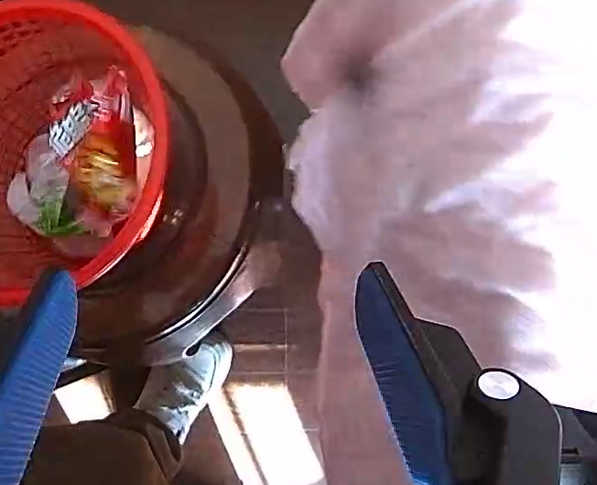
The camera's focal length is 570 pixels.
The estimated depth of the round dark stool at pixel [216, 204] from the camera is 493 mm.
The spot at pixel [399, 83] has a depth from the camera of 170 mm.
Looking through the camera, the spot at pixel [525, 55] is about 128 mm away.
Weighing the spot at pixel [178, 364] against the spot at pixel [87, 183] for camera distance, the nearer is the spot at pixel [87, 183].
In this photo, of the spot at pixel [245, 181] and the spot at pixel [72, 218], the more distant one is the spot at pixel [245, 181].
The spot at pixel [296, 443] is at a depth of 852 mm.
